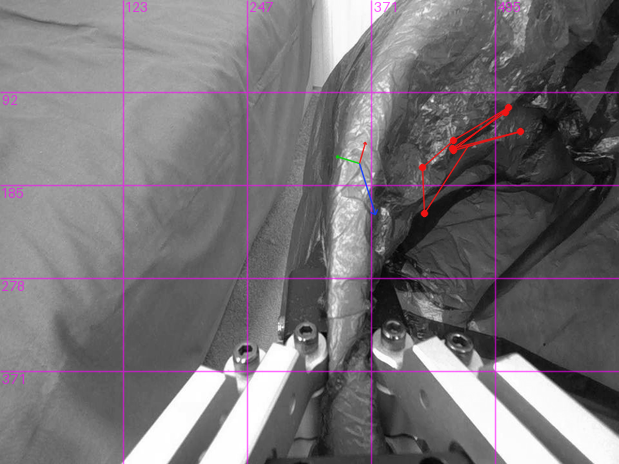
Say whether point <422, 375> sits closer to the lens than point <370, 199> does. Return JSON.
{"estimate": true}
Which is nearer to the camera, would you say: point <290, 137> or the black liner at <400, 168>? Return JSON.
{"estimate": "black liner at <400, 168>"}
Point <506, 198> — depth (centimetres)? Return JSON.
{"estimate_cm": 20.7}
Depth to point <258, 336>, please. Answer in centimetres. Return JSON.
{"estimate_cm": 48.2}
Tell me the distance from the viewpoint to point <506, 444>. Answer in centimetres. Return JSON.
{"estimate_cm": 6.3}
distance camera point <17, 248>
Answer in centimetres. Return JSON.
{"estimate_cm": 23.3}
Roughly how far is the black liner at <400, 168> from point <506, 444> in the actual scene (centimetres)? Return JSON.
{"estimate_cm": 8.1}
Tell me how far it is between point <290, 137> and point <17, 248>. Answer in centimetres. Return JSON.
{"estimate_cm": 38.9}
